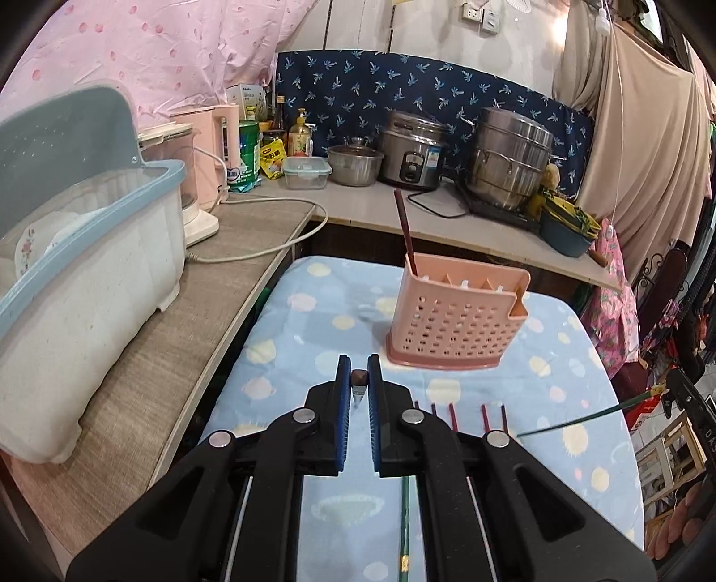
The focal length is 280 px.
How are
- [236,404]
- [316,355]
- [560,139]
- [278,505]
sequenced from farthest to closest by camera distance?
[560,139] → [316,355] → [236,404] → [278,505]

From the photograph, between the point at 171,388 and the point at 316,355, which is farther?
the point at 316,355

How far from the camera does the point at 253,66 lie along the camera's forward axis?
0.729 m

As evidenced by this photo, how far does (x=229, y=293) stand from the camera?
360mm

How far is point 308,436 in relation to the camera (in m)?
0.073

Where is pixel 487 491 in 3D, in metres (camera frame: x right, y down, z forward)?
(0.034, 0.053, 0.052)

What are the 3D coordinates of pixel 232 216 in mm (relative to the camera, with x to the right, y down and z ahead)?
(-277, -161, 541)

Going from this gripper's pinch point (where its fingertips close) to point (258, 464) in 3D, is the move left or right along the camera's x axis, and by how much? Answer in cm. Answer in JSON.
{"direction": "left", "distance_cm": 2.5}

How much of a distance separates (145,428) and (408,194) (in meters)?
0.904

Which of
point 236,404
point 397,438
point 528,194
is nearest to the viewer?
point 397,438

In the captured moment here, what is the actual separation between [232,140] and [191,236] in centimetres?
24.0

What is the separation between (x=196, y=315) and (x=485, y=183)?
866 millimetres

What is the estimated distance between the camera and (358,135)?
42.08 inches

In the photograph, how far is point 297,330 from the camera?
0.408 metres

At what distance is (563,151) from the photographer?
84.3 centimetres

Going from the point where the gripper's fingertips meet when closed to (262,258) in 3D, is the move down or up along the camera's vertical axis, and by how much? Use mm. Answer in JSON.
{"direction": "up", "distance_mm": 87}

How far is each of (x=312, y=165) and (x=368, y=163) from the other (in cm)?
17.9

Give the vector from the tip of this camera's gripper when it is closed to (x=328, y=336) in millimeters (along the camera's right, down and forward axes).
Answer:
(-46, 34, 276)

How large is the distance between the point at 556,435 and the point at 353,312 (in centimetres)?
38.6

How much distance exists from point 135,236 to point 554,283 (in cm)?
109.5

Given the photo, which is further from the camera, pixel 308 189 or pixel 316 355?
pixel 308 189

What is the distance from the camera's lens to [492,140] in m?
0.690

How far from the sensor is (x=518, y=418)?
0.312m

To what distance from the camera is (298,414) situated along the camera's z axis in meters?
0.078

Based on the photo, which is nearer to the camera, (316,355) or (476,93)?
(316,355)

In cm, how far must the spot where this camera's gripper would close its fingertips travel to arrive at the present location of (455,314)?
22.1

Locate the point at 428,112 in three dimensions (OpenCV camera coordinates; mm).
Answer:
(287, -729, 934)
